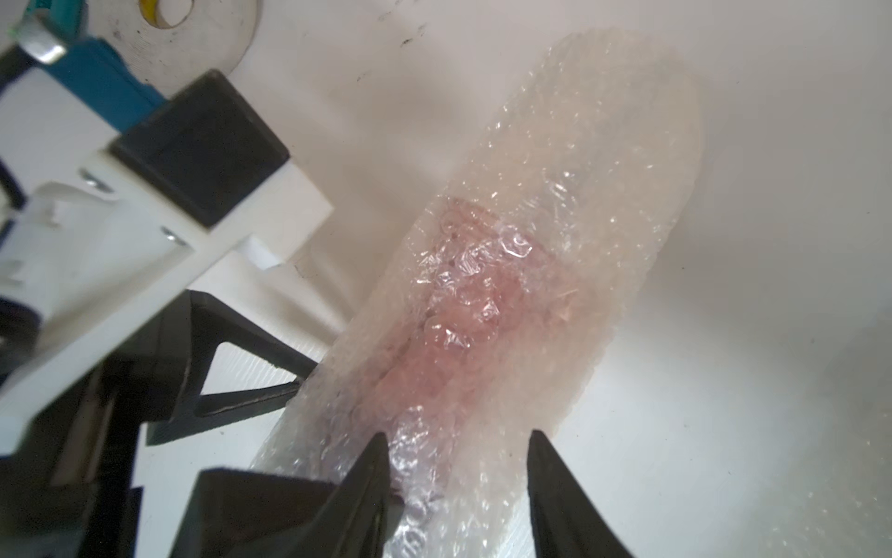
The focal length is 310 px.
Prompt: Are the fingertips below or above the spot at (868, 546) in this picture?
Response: Above

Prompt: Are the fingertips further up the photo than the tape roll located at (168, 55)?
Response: No

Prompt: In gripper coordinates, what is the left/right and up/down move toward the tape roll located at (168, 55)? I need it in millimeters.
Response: Left by 214 millimeters, up by 120 millimeters

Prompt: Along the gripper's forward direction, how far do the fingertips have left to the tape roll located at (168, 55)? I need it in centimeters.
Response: Approximately 21.2 centimeters

